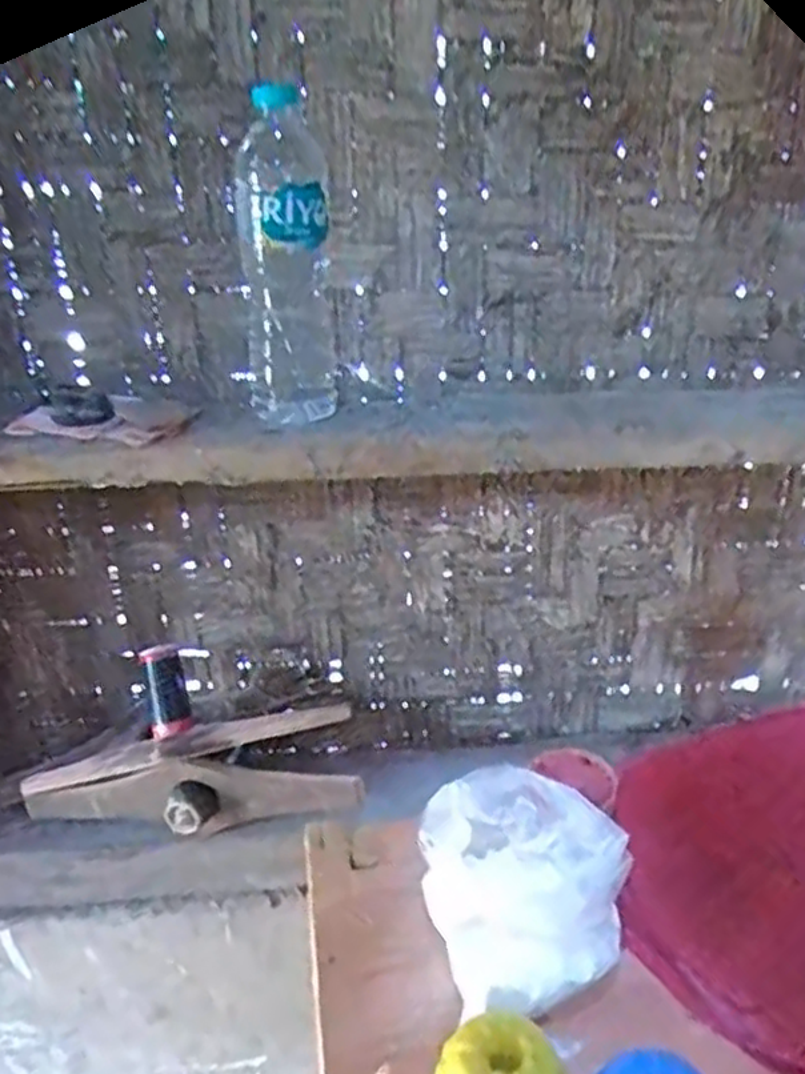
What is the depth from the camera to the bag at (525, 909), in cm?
50.6
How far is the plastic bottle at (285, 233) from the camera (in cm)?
63.3
